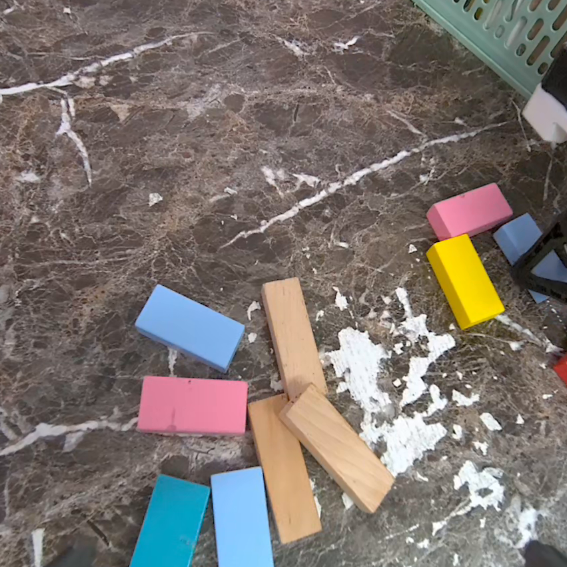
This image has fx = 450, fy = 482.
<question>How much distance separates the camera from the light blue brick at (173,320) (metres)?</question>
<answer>0.274 m</answer>
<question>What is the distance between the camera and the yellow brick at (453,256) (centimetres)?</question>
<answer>32.2 cm</answer>
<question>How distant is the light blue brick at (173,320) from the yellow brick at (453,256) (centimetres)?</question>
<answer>19.8 cm</answer>
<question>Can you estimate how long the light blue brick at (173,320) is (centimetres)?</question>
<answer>6.1 cm</answer>
